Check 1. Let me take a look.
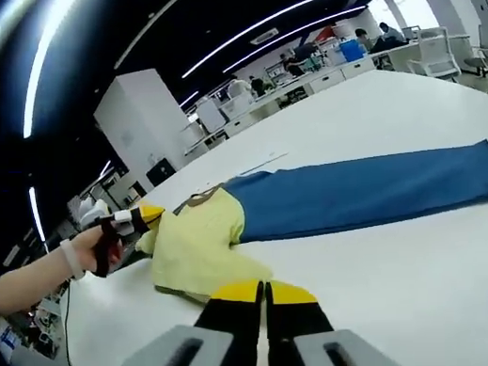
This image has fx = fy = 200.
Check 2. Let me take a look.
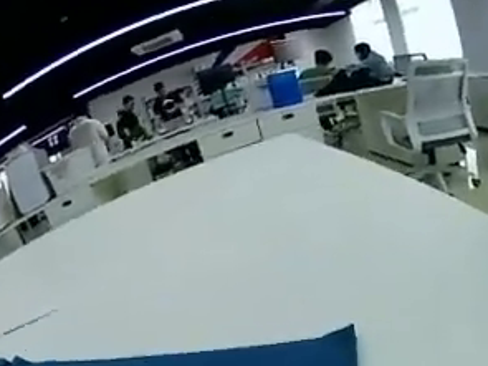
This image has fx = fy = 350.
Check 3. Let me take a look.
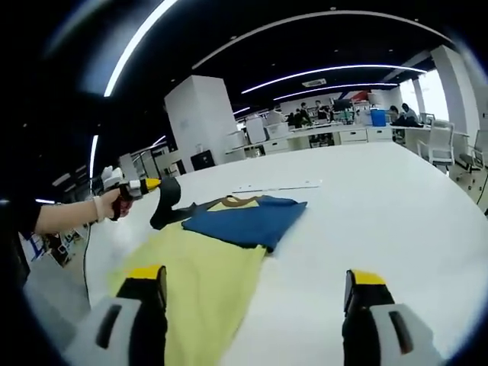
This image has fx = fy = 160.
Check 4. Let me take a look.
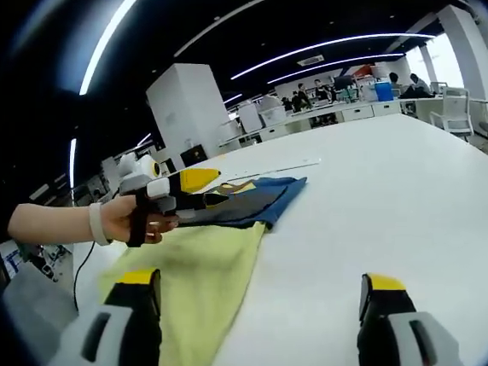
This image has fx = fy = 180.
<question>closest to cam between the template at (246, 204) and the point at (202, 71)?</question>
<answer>the template at (246, 204)</answer>
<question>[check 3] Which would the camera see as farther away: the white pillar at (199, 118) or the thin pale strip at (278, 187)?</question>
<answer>the white pillar</answer>
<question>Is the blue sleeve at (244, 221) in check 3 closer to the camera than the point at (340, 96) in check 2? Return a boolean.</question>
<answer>true</answer>
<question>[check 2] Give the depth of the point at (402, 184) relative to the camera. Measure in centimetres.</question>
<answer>approximately 40.2 centimeters</answer>
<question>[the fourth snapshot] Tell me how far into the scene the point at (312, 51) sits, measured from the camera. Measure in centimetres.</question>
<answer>approximately 408.1 centimeters</answer>
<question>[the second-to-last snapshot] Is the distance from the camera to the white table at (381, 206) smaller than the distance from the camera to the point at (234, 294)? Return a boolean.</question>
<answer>false</answer>
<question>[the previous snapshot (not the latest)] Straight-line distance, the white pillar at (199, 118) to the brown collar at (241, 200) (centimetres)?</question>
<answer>approximately 269.0 centimeters</answer>
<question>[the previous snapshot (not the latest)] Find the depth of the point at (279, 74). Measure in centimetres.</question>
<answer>approximately 366.3 centimeters</answer>
